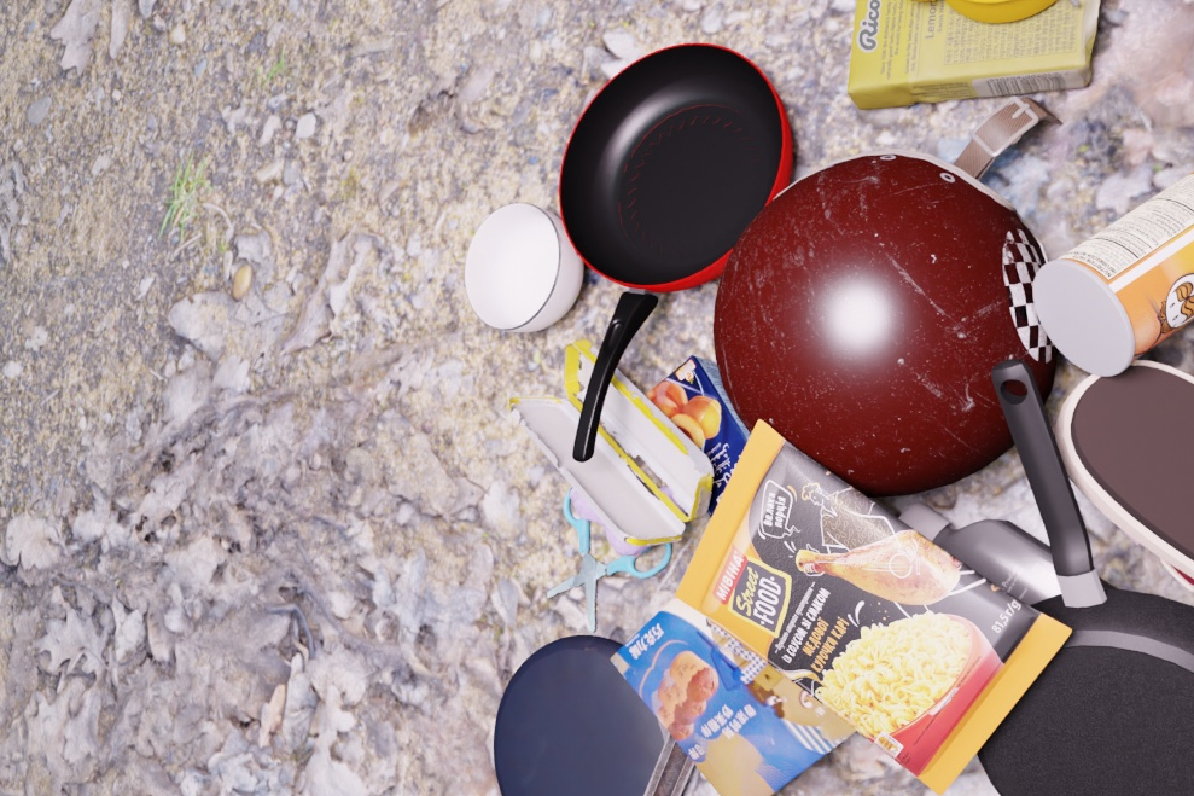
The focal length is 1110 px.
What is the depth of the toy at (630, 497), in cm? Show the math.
Edges: (567, 454), (651, 544)
Actual span parallel to the image plane ≈ 10.4 cm
Apparent span = sqrt((651 - 567)^2 + (544 - 454)^2) = 123 px
Distance from the camera = focal length * actual span / apparent span = 1110 * 10.4 / 123 = 93.9 cm
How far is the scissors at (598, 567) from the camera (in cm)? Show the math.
Edges: (562, 507), (670, 562)
Actual span parallel to the image plane ≈ 10.5 cm
Apparent span = sqrt((670 - 562)^2 + (562 - 507)^2) = 121 px
Distance from the camera = focal length * actual span / apparent span = 1110 * 10.5 / 121 = 96.3 cm
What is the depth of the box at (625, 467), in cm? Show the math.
Edges: (532, 396), (676, 540)
Actual span parallel to the image plane ≈ 16.5 cm
Apparent span = sqrt((676 - 532)^2 + (540 - 396)^2) = 204 px
Distance from the camera = focal length * actual span / apparent span = 1110 * 16.5 / 204 = 89.8 cm
